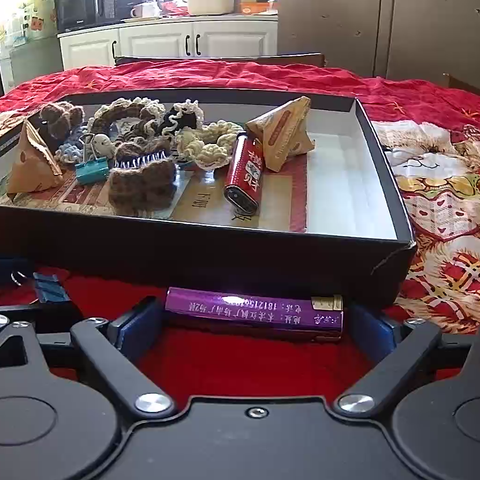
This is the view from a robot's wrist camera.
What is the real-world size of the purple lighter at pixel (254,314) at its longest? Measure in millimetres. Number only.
76

